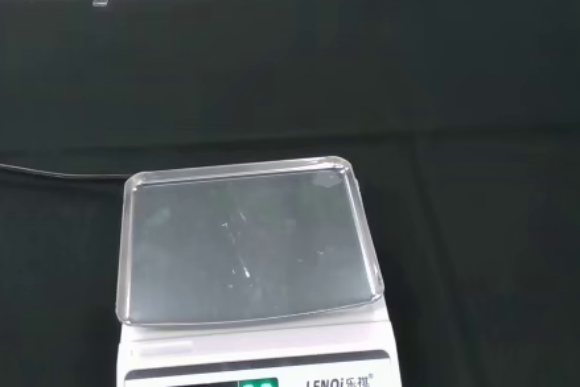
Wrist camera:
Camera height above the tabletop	49.7 centimetres
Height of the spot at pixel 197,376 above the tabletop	4.0 centimetres
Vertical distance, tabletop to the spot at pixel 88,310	0.0 centimetres
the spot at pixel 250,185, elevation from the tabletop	6.7 centimetres
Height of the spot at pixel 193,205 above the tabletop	6.5 centimetres
